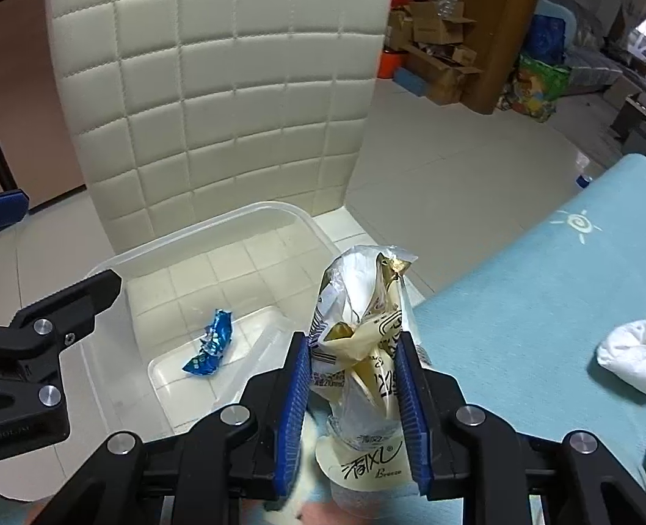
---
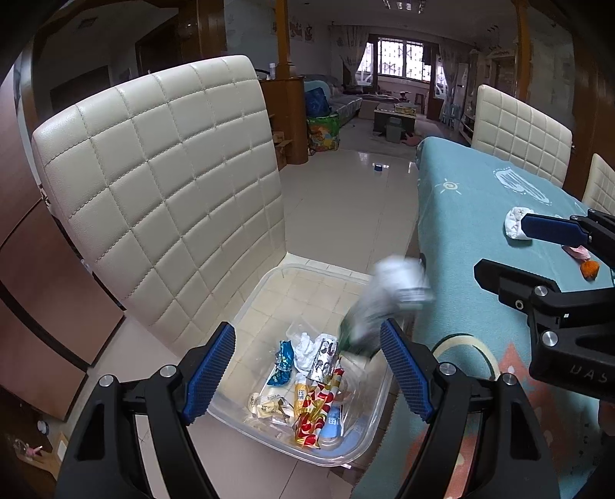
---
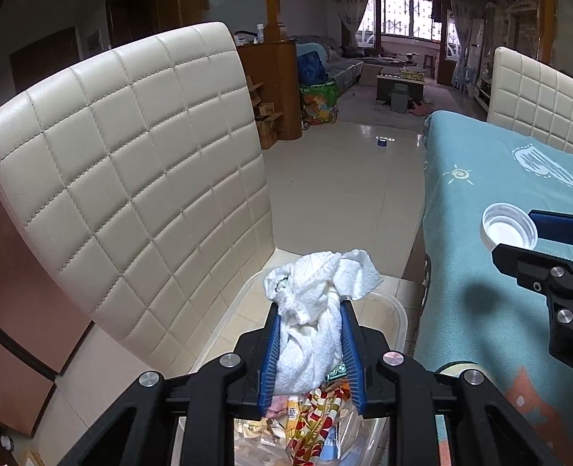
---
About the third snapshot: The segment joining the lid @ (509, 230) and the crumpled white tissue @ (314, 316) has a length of 0.13 m.
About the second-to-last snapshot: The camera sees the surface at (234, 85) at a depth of 0.30 m.
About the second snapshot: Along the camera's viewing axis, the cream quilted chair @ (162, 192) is 0.26 m out.
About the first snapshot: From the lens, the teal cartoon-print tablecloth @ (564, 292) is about 0.19 m away.
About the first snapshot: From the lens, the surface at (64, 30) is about 0.23 m away.
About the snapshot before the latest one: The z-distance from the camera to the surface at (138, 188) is 0.22 m.
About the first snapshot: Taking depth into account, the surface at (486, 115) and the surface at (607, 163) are 0.98 m apart.
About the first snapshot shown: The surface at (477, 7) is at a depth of 1.59 m.
